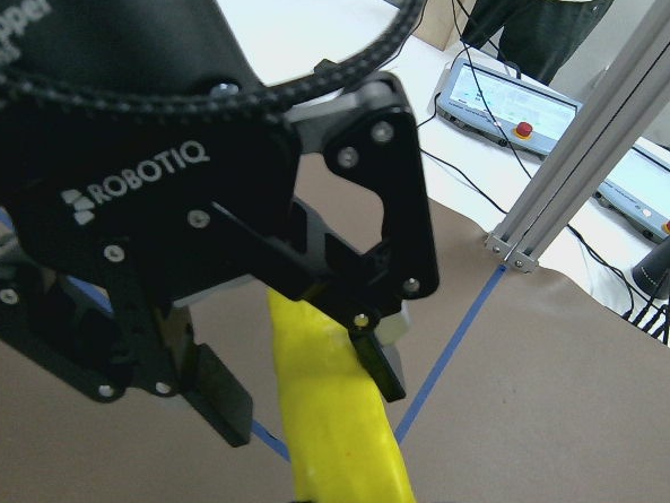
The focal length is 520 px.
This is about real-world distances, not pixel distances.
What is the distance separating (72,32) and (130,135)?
25mm

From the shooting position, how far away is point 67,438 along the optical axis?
43.3cm

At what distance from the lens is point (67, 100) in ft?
0.376

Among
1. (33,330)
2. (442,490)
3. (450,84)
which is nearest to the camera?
(33,330)

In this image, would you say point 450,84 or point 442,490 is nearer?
point 442,490

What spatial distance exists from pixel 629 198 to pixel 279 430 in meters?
0.801

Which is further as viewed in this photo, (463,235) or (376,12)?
(376,12)

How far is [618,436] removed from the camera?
551 millimetres

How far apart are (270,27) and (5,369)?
907 mm

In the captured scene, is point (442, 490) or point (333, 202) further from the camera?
point (333, 202)

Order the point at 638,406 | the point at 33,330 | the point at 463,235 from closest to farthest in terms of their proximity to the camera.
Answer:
the point at 33,330 → the point at 638,406 → the point at 463,235

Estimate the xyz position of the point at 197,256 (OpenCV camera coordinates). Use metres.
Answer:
(-0.041, 0.001, 0.154)

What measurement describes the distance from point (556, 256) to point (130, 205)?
83.4 cm

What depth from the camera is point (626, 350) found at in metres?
0.629

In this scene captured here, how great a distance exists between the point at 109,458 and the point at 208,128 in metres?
0.398

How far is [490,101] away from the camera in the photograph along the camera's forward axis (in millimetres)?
1075

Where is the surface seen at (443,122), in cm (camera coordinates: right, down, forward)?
(21.7, -25.8, 104.4)

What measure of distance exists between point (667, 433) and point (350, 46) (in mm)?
934

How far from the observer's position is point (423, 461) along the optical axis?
488 mm

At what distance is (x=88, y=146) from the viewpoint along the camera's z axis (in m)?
0.127

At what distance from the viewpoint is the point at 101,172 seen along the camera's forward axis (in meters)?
0.134

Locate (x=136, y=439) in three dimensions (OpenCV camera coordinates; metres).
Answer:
(-0.170, 0.161, 0.445)

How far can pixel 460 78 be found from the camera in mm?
1107
